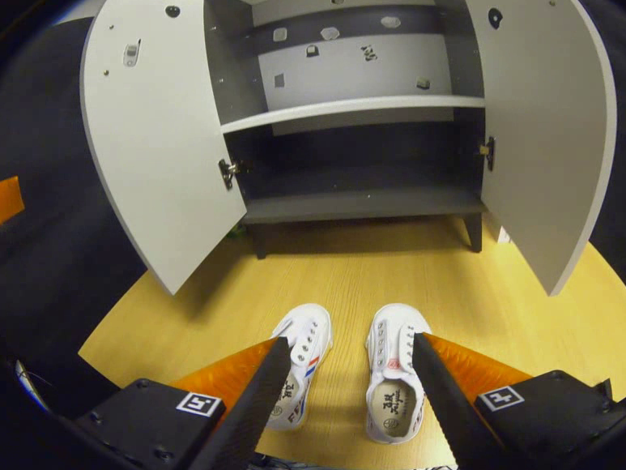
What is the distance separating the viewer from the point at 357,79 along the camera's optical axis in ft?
1.776

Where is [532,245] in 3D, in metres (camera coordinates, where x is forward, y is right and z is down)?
(0.225, 0.258, 0.017)

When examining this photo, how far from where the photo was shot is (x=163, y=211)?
12.33 inches

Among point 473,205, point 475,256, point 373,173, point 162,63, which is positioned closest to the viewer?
point 162,63

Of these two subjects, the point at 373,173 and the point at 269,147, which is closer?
the point at 373,173

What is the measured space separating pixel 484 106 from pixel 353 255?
41.1 cm

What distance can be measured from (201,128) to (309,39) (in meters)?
0.428

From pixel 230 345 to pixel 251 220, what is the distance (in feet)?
0.884

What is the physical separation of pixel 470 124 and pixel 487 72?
158mm

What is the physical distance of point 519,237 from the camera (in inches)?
10.12

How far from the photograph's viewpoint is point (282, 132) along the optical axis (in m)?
0.687

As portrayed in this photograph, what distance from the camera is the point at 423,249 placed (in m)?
0.501

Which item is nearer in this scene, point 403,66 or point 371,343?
point 371,343

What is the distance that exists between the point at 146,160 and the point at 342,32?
0.582 meters

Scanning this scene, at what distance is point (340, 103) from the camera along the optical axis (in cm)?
37.4

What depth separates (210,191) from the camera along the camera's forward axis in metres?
0.409

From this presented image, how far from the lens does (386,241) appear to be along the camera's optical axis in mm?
552

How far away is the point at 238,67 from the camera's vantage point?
462mm

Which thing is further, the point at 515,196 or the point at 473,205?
the point at 473,205

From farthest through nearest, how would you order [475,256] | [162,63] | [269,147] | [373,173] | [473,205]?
[269,147] → [373,173] → [475,256] → [473,205] → [162,63]

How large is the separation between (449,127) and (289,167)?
462 millimetres

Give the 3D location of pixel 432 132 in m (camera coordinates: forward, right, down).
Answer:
(0.580, 0.308, -0.307)

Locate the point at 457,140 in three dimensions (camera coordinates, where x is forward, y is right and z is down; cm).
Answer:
(49.0, 32.8, -24.6)
